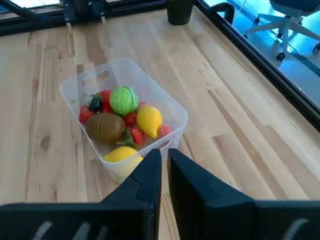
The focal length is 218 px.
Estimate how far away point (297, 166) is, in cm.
34.5
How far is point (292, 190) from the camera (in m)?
0.321
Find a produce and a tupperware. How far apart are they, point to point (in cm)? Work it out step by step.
Produce: at (118, 120), depth ≈ 35.9 cm
Tupperware: at (88, 74), depth ≈ 38.6 cm
Gap in the image plane ≈ 9.8 cm
Depth gap = 38.6 − 35.9 = 2.7 cm
Straight-line distance = √(gap in the image plane² + depth gap²) = √(9.8² + 2.7²) = 10.2 cm
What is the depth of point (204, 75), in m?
0.492
